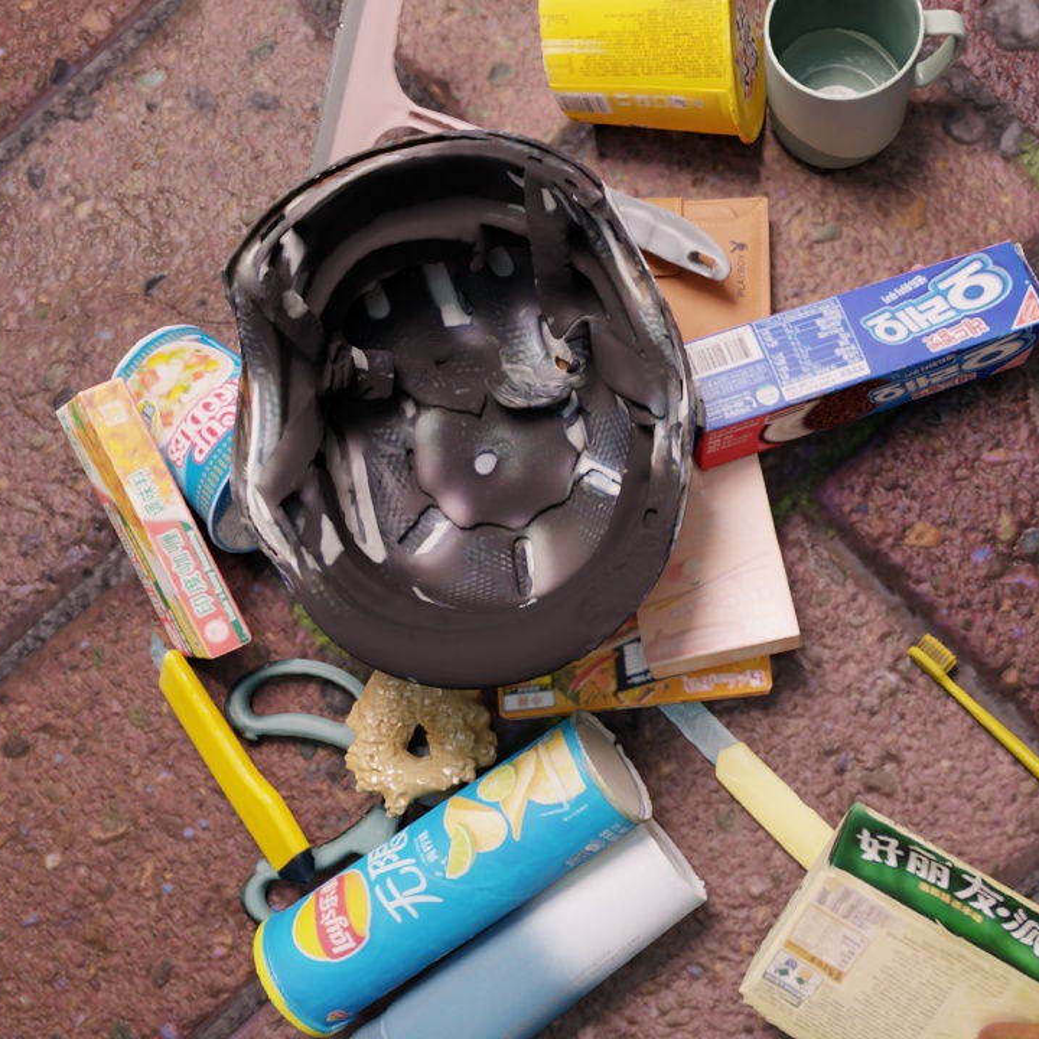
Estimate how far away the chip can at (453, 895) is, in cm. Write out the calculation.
Edge pixels: (267, 995), (626, 757)
Actual size across the view ~ 22.7 cm
Size in the image = sqrt((626 - 267)**2 + (995 - 757)**2) = 431 px
Focal length ~ 1320 px
Depth = focal length * actual size / size in the image = 1320 * 22.7 / 431 = 69.5 cm
